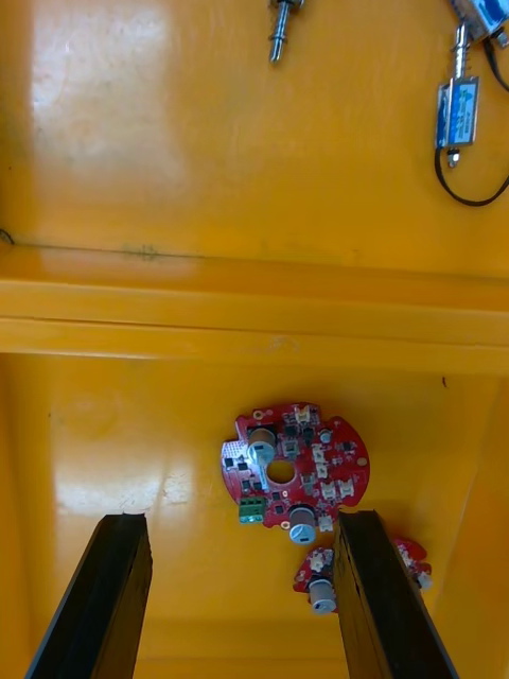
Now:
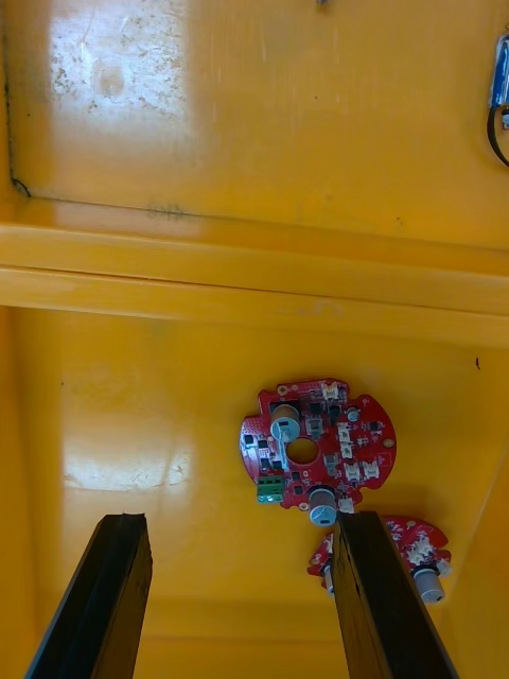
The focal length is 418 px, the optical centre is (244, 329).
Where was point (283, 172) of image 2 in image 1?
[248, 213]
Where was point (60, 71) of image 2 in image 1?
[38, 129]
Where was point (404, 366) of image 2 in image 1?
[373, 388]
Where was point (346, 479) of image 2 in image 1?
[323, 497]
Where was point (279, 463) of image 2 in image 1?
[259, 484]
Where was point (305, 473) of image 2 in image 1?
[285, 493]
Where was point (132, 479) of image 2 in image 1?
[119, 504]
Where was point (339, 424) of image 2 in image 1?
[314, 446]
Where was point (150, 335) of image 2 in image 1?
[130, 367]
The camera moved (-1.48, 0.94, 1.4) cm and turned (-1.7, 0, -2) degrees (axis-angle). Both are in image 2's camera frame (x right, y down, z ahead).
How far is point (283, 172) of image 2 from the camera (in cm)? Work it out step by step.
Match in image 1: (248, 213)
Lens distortion: small
Without the rotation = (248, 213) rotated by (1.7, 0, 2) degrees = (252, 200)
Shift in x = 252 - 283 = -31 px
Pixels from centre = 252 - 244 = 8 px
Depth = (focal length · move right - pixels from centre · move ahead) / shift = (418 · (-1.48) - 8 · 1.4) / (-31) = (-618.64 - 11.2) / (-31) = -629.84 / (-31) = 20.3 cm
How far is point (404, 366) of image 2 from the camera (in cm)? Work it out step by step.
Match in image 1: (373, 388)
Lens distortion: small
Without the rotation = (373, 388) rotated by (1.7, 0, 2) degrees = (371, 380)
Shift in x = 371 - 404 = -33 px
Pixels from centre = 371 - 244 = 127 px
Depth = (focal length · move right - pixels from centre · move ahead) / shift = (418 · (-1.48) - 127 · 1.4) / (-33) = (-618.64 - 177.8) / (-33) = -796.44 / (-33) = 24.1 cm
